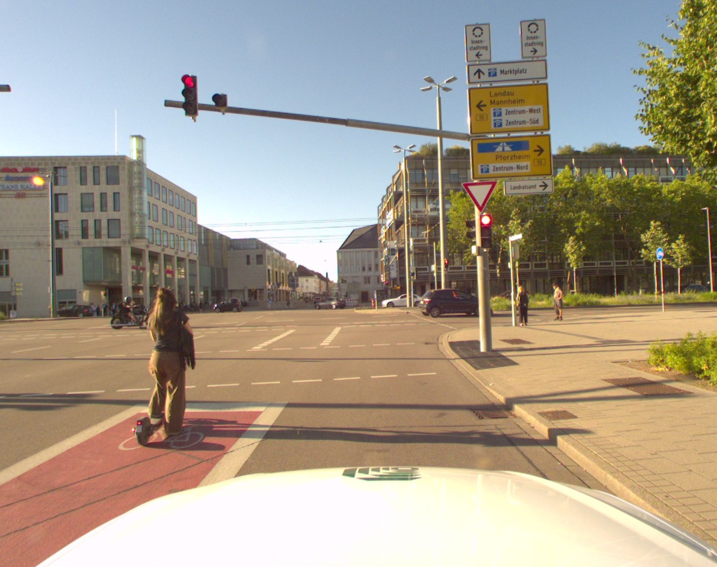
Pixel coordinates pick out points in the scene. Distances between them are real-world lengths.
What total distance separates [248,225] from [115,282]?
41.4m

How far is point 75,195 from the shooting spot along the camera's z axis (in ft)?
206

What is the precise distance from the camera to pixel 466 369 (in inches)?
345

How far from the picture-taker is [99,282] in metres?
63.1

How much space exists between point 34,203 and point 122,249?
1254cm

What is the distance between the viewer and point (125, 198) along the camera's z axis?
63.1m

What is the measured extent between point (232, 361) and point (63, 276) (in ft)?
206

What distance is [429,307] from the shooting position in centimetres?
2465

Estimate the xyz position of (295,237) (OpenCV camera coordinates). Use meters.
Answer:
(-4.48, -3.28, 34.20)

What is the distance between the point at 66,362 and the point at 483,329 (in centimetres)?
1267

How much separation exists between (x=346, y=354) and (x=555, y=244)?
2066 inches

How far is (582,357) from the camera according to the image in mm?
9151

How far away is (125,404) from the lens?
6.58 m

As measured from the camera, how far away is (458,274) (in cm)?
6670

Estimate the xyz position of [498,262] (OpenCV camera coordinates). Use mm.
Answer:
(20234, -2874, 66027)

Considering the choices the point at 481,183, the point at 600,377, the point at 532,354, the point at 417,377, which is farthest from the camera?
the point at 481,183

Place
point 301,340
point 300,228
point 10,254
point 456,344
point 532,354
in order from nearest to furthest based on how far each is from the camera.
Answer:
point 532,354 < point 456,344 < point 301,340 < point 300,228 < point 10,254

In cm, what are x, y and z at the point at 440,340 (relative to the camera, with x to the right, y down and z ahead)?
(253, 170, 1404)

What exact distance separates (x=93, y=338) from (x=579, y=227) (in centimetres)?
5264

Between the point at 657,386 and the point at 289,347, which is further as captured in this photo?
the point at 289,347

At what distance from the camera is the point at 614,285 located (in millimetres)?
70878

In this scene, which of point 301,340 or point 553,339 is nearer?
point 553,339
